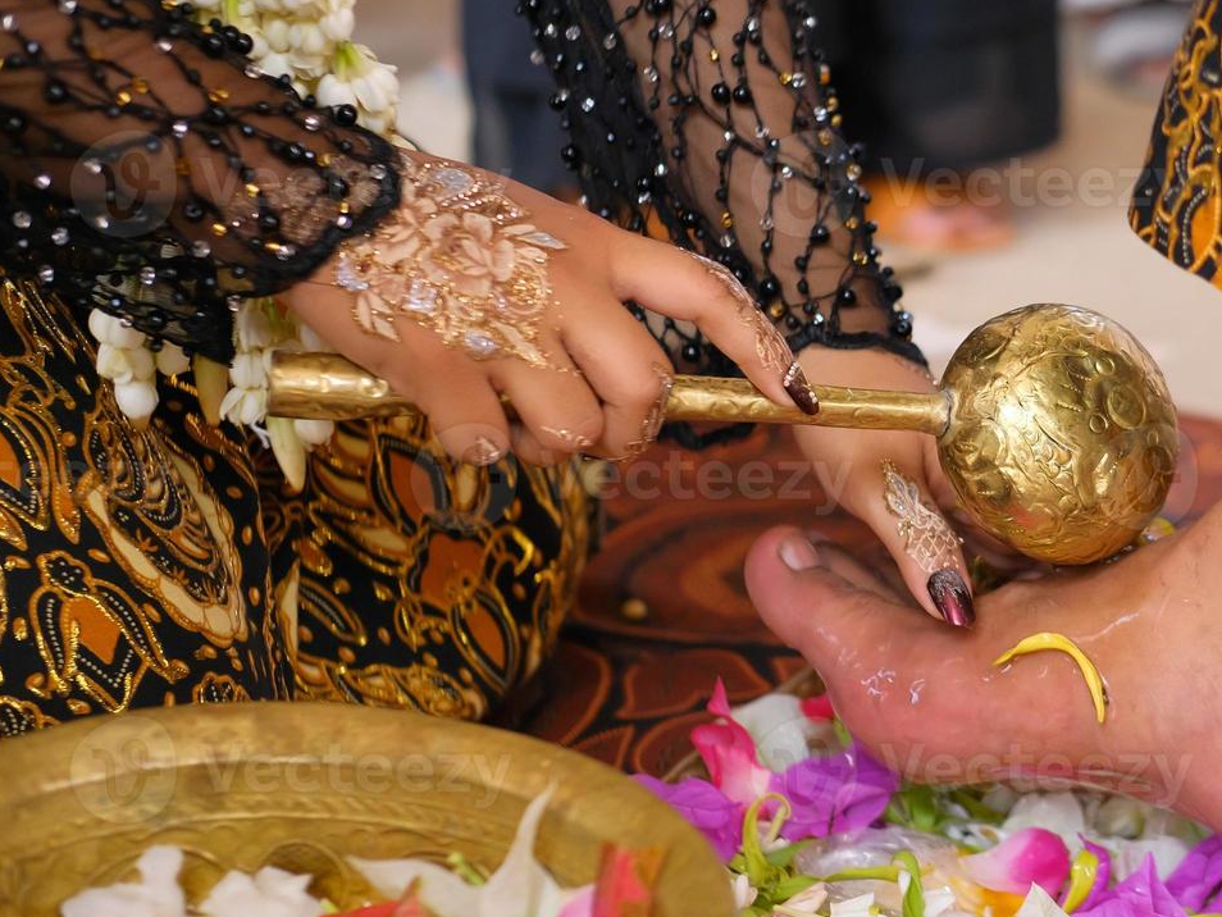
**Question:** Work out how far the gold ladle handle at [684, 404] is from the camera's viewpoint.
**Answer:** In this image, the depth of the gold ladle handle at [684, 404] is roughly 86.1cm.

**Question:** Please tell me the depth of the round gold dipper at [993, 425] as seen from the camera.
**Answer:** Seen from the camera, the round gold dipper at [993, 425] lies at a depth of 93.9cm.

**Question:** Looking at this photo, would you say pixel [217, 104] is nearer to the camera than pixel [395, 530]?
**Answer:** Yes

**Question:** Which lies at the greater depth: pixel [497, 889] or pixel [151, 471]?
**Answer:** Depth comparison of pixel [497, 889] and pixel [151, 471]: the farther is pixel [151, 471].

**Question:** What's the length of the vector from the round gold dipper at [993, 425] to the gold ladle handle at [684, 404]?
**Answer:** The round gold dipper at [993, 425] and the gold ladle handle at [684, 404] are 12.4cm apart.

